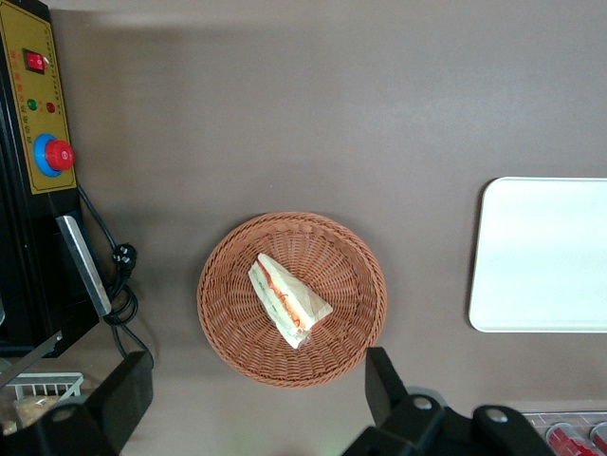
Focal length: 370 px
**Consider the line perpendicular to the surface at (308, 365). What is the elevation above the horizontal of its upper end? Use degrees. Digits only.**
37

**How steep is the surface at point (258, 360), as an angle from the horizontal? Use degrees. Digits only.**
54

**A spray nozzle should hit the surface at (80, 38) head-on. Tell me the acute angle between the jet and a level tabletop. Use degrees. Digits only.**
90

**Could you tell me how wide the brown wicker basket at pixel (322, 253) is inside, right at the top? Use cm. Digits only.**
27.4

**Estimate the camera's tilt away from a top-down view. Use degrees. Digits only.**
12

